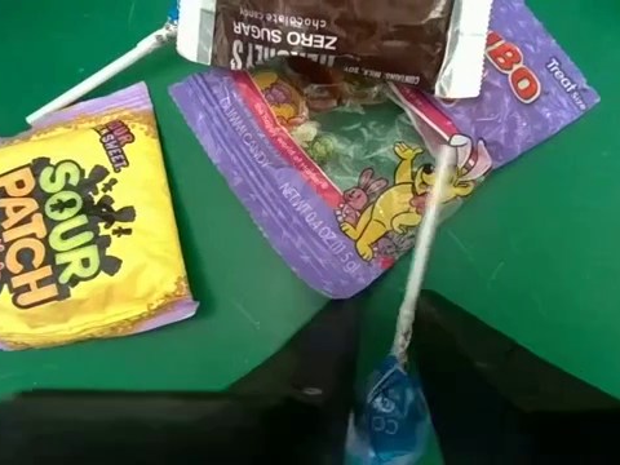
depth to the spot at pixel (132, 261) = 10.9 cm.
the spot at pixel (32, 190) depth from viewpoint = 11.4 cm.
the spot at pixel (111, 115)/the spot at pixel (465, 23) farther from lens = The spot at pixel (111, 115).
